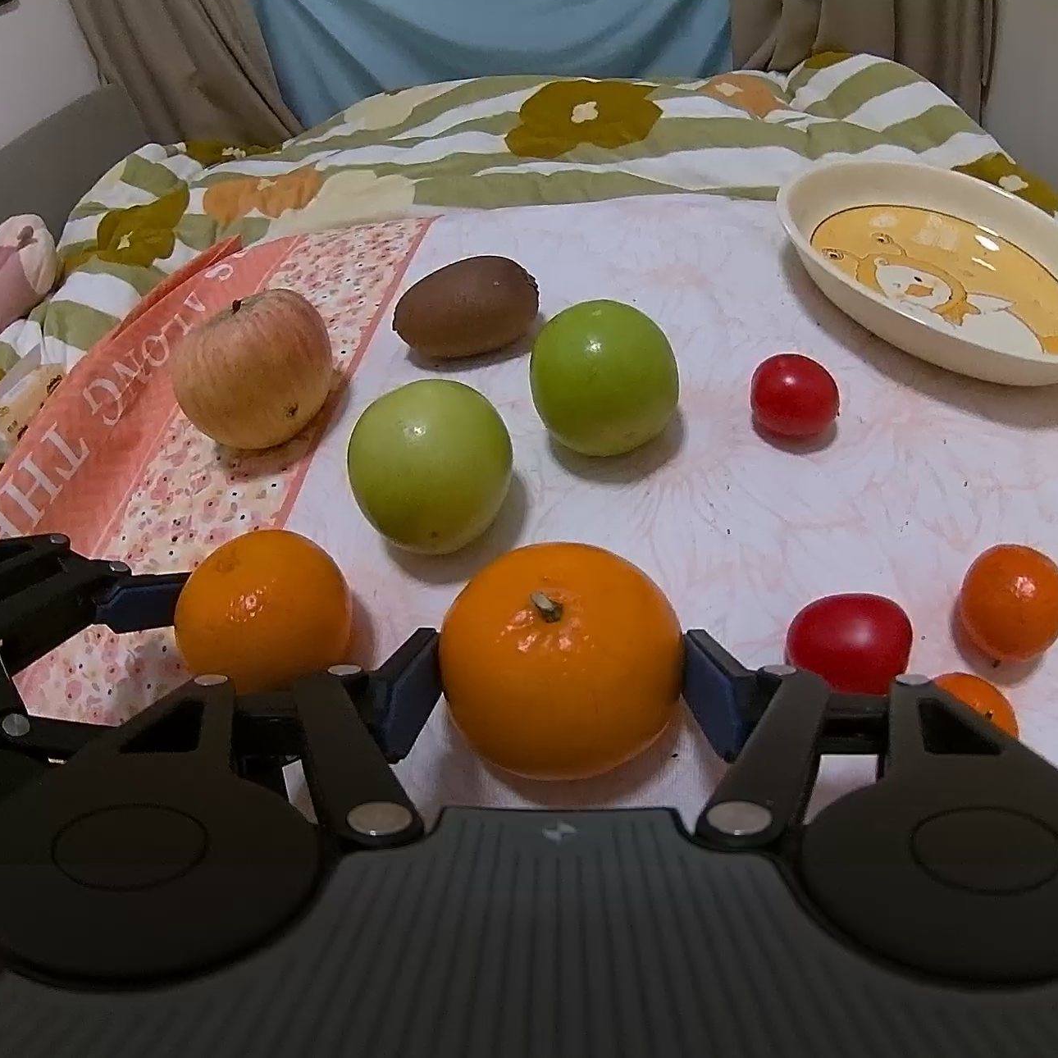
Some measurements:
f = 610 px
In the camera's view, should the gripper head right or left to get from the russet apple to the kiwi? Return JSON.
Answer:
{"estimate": "right"}
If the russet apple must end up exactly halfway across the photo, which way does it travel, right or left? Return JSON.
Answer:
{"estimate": "right"}
